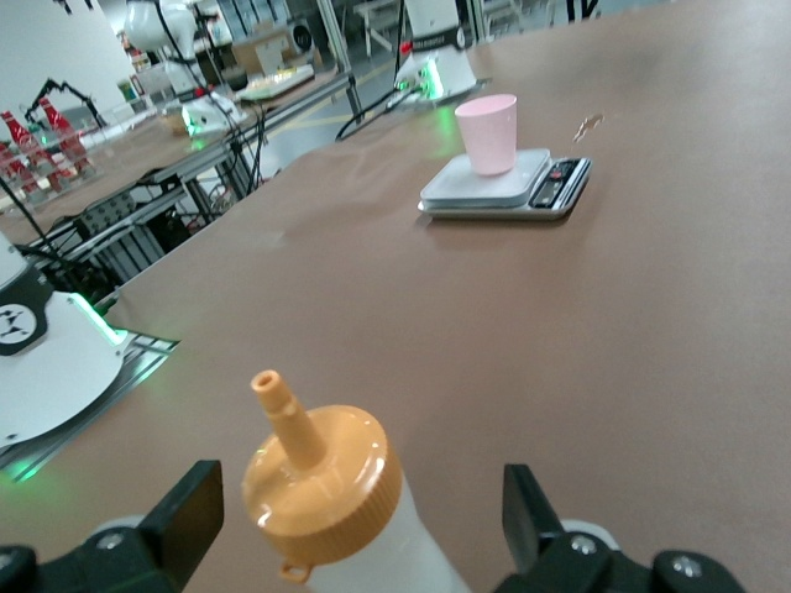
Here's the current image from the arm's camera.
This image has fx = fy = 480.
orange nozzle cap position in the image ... column 324, row 496
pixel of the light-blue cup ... No light-blue cup in this image.
